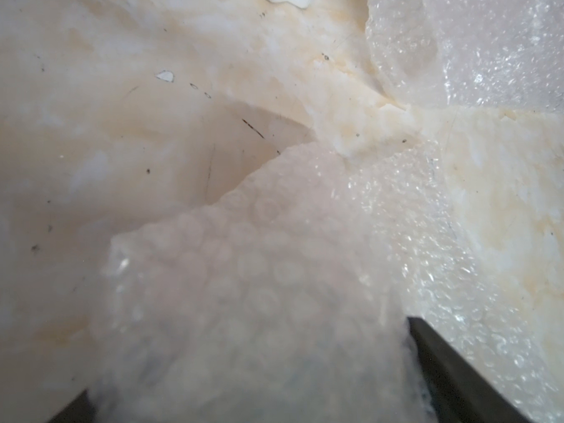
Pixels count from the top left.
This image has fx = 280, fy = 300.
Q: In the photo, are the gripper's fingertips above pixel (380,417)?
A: yes
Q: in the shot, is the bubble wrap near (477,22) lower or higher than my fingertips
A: higher
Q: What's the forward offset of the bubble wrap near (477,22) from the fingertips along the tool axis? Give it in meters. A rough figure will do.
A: about 0.12 meters
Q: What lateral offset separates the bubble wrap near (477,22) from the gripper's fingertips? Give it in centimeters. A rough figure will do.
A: 11 centimeters right
